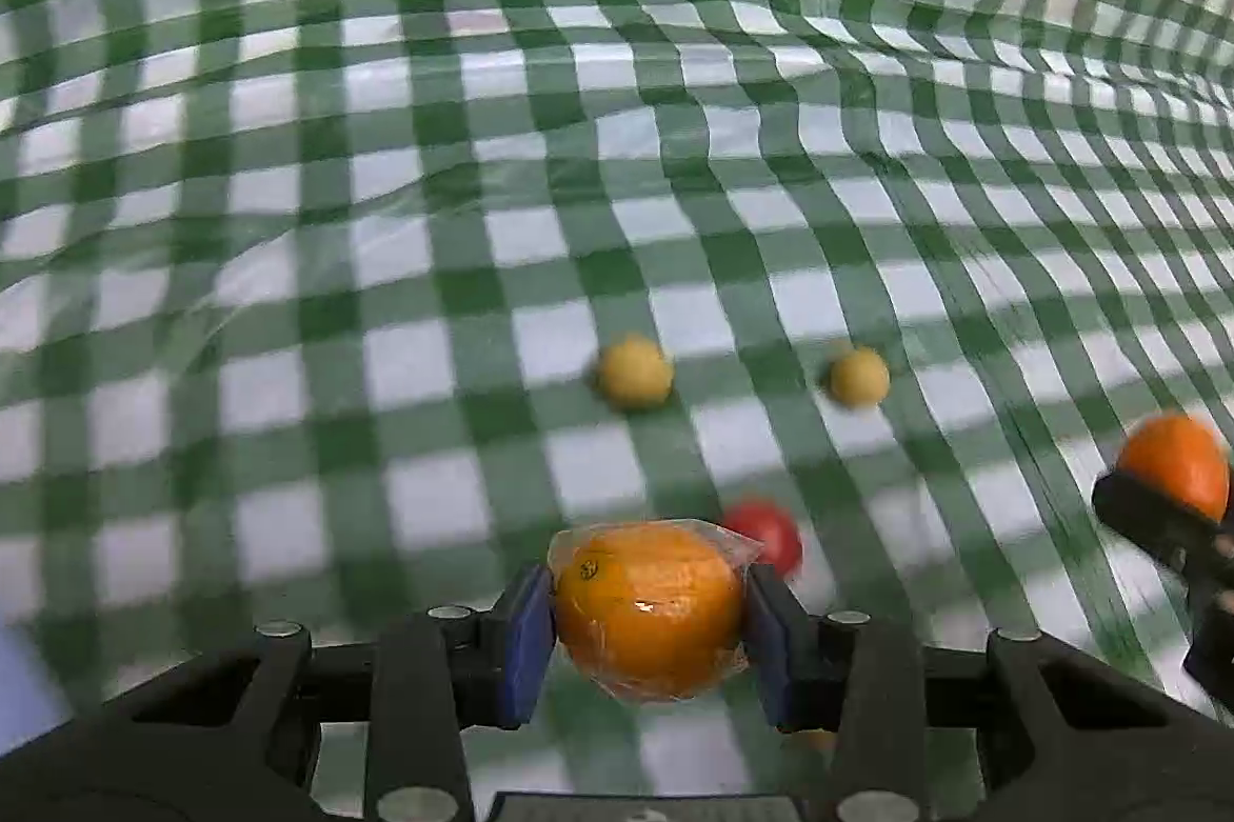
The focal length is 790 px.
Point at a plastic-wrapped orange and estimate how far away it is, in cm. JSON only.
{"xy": [649, 602], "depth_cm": 12.2}
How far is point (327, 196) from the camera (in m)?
0.323
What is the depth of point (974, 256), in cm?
39.7
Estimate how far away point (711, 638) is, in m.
0.123
